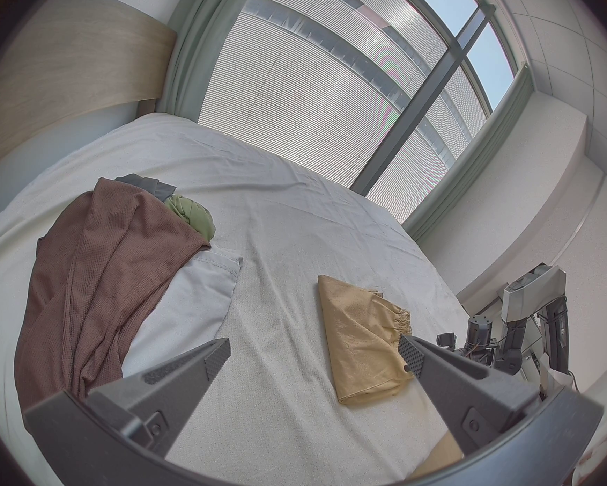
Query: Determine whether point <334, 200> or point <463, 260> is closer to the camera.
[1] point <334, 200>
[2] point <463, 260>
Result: [1] point <334, 200>
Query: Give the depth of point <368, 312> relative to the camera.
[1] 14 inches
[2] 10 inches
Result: [1] 14 inches
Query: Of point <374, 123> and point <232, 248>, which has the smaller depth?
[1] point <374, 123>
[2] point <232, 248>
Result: [2] point <232, 248>
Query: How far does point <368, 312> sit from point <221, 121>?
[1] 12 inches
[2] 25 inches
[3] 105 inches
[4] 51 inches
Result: [4] 51 inches
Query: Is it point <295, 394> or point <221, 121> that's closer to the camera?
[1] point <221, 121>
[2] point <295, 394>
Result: [2] point <295, 394>
